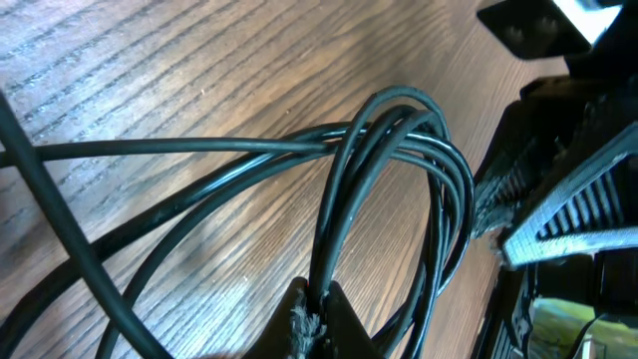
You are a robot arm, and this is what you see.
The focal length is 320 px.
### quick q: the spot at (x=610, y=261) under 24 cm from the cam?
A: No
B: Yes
A

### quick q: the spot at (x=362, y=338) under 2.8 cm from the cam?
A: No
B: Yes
A

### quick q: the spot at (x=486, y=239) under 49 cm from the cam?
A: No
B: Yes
B

